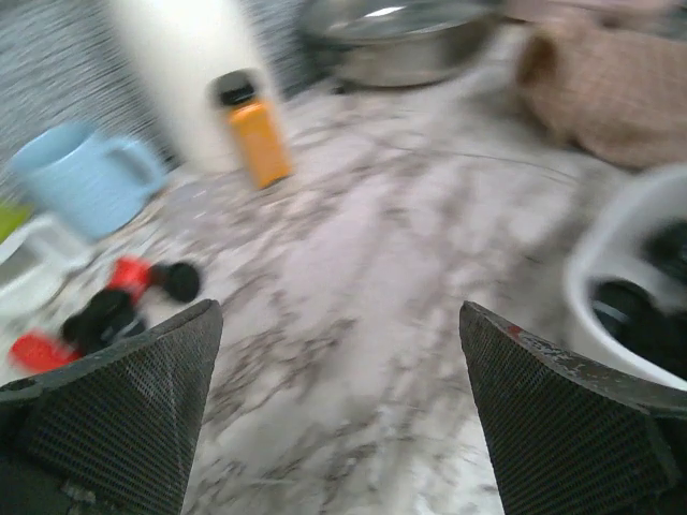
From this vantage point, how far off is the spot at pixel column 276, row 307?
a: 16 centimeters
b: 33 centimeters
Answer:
b
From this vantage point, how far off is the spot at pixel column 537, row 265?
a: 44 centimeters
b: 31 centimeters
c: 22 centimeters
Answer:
b
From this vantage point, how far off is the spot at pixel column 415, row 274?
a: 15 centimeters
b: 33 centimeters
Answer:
b
